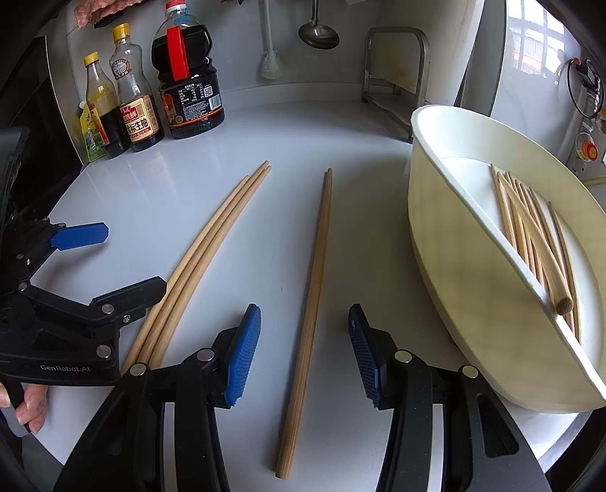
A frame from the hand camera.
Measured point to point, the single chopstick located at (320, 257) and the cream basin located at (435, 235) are 8cm apart.
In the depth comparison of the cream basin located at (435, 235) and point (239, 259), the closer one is the cream basin located at (435, 235).
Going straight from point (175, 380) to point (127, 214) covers 22cm.
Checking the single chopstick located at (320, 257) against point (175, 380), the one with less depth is point (175, 380).
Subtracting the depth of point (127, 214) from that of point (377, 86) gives 17cm.
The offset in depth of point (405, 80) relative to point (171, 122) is -5cm.
